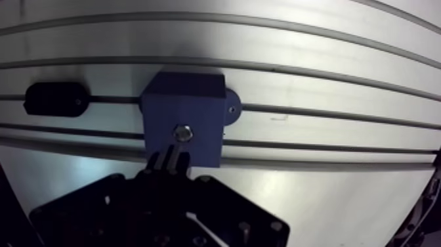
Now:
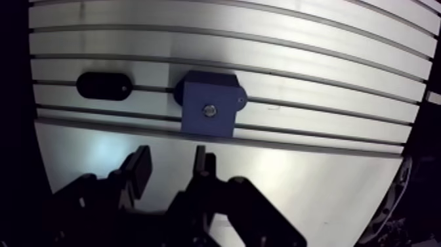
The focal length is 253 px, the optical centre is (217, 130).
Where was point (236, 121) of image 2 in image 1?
[227, 138]
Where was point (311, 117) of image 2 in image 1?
[329, 128]
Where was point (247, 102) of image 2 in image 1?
[242, 112]
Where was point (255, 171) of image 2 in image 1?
[257, 197]
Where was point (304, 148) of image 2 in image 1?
[319, 167]
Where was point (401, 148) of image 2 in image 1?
[434, 156]
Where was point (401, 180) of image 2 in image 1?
[431, 193]
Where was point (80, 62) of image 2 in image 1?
[27, 70]
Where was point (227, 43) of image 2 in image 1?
[209, 30]
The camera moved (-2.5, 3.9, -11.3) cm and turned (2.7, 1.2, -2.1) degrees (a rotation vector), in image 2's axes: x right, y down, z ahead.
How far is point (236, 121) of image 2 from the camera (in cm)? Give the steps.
In image 1: (227, 138)
Lens distortion: small
Without the rotation = (227, 138) rotated by (-2.7, -1.2, 2.1) degrees = (221, 150)
Parallax in y = 150 - 121 = 29 px
Pixels from centre = 150 - 130 = 20 px
Depth = (focal length * move down - pixels from centre * move ahead) / parallax = (253 * 3.9 - 20 * (-11.3)) / 29 = (986.7 - (-226)) / 29 = 1212.7 / 29 = 41.8 cm
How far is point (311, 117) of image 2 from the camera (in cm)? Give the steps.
In image 1: (329, 128)
Lens distortion: too large to triangulate
Depth: about 42.3 cm
